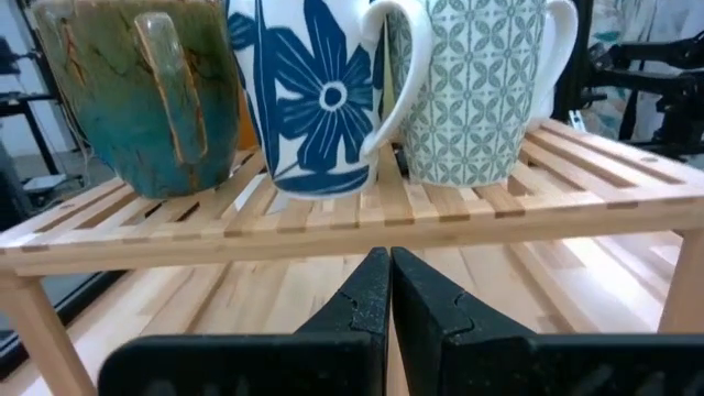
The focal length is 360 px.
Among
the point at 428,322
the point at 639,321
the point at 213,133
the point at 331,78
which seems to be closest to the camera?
the point at 428,322

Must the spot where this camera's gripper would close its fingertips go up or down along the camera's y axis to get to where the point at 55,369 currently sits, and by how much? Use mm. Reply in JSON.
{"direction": "down", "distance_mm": 82}

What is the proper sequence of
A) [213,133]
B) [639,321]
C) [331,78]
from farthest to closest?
[639,321]
[213,133]
[331,78]

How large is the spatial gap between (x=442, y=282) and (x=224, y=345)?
5.6cm

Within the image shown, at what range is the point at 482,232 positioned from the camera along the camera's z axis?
0.180m

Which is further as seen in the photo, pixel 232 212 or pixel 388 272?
pixel 232 212

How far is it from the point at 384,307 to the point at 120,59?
192mm

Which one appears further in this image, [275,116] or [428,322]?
[275,116]

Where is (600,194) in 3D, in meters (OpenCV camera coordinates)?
(0.127, -0.004, 0.183)

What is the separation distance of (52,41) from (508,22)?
22.9 centimetres

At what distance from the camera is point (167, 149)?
0.205 m

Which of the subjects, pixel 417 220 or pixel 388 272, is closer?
pixel 388 272

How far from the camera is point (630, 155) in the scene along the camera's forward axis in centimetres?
23.6

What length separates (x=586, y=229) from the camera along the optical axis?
178 millimetres

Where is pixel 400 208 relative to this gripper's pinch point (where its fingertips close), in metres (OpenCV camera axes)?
(0.014, -0.015, 0.080)

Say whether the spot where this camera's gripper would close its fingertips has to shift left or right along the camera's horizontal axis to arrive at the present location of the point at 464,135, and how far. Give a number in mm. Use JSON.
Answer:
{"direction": "right", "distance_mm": 49}

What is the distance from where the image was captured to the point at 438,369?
63 mm

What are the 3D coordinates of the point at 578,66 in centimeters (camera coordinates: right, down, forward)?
(44.2, -26.7, 69.8)

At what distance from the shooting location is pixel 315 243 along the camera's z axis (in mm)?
181

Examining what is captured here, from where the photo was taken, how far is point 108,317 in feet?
1.384

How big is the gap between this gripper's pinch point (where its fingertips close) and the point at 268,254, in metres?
0.092

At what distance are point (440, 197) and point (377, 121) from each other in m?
0.055

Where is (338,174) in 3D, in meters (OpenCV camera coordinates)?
(-0.009, -0.015, 0.201)

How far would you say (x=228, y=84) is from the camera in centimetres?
22.4

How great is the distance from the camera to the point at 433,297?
0.072 m

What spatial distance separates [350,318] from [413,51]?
0.136 metres
